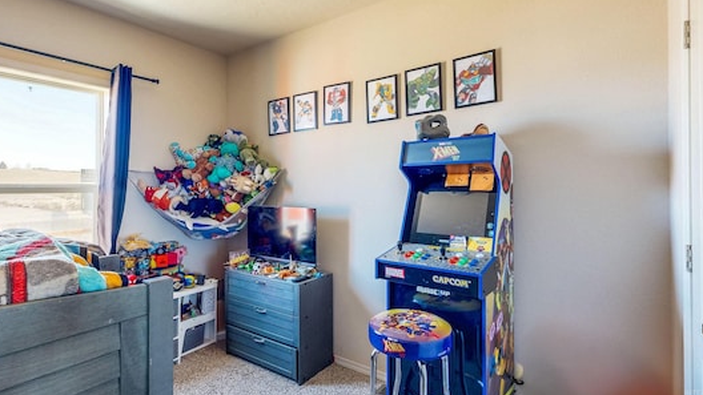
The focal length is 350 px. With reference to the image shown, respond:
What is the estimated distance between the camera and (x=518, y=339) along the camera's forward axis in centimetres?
210

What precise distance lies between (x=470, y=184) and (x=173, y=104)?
102 inches

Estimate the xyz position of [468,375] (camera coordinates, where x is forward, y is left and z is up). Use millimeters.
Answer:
(1722, -526, -817)

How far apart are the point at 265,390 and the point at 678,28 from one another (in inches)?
111

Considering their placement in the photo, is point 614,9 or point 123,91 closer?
point 614,9

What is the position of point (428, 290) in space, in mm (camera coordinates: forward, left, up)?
(1646, -335, -414)

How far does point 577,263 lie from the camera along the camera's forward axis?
1.95m

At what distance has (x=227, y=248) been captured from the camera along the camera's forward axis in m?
3.43

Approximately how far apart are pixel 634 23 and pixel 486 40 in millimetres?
662

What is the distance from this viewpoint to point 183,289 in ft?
8.96

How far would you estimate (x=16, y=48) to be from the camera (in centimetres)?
207

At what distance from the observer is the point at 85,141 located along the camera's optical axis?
2561mm

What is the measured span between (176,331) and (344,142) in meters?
1.96

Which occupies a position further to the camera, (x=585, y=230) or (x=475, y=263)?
(x=585, y=230)

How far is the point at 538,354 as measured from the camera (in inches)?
80.7

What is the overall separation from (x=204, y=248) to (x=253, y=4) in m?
2.13

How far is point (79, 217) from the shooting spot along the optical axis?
2539mm

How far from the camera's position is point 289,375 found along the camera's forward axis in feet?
8.14

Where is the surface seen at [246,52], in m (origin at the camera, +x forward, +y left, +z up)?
(3.27, 1.01, 1.40)

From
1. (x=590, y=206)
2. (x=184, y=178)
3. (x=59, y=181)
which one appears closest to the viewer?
(x=590, y=206)

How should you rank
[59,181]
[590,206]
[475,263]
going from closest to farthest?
[475,263]
[590,206]
[59,181]

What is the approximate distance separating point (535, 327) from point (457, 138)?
1155 millimetres

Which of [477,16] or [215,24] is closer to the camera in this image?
[477,16]
